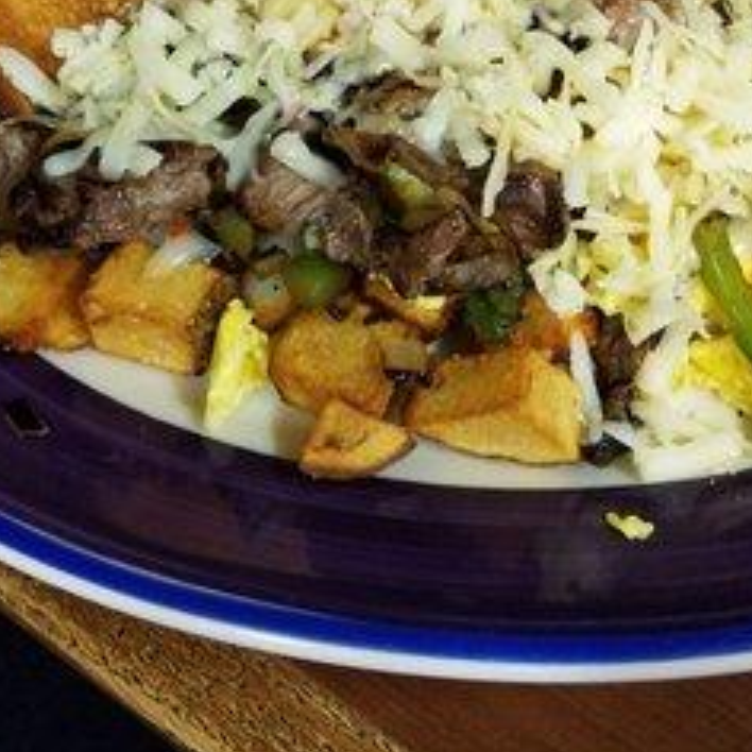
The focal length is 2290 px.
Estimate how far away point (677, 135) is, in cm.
45.6
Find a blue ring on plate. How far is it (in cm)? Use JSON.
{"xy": [552, 651], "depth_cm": 39.6}
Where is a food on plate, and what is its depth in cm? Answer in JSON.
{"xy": [399, 55], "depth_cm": 46.1}
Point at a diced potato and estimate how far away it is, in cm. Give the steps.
Pixel: (501, 406)
Endpoints: (409, 399), (578, 415)
Size in pixels = sqrt((578 - 409)^2 + (415 - 399)^2) = 170 px
Physical size: about 3.2 cm
Depth = focal length * physical size / size in pixels = 2290 * 3.2 / 170 = 43.1 cm
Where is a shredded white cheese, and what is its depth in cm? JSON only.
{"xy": [533, 97], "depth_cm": 45.2}
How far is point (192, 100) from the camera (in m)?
0.47
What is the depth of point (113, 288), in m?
0.45
